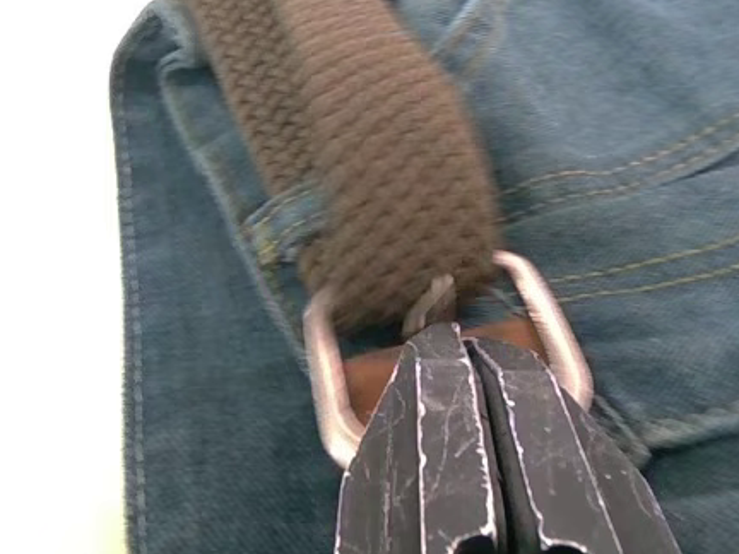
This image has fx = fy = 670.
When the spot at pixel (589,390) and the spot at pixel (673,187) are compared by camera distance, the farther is the spot at pixel (673,187).
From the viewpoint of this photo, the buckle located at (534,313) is 115 millimeters away.
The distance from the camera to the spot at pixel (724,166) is 147 millimeters.
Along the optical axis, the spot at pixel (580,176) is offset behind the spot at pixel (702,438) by 43 millimeters.
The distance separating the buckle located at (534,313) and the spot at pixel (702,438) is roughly 34 millimeters.
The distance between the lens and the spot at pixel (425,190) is 117 millimeters.
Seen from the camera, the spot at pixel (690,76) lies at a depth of 168 millimeters.
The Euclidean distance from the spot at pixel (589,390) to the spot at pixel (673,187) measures 58 millimeters.
